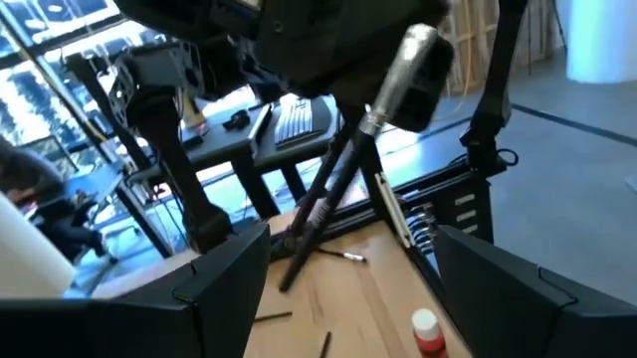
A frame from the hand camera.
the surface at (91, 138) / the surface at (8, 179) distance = 2.6 ft
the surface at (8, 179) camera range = 7.1 ft
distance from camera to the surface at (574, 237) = 5.2 ft
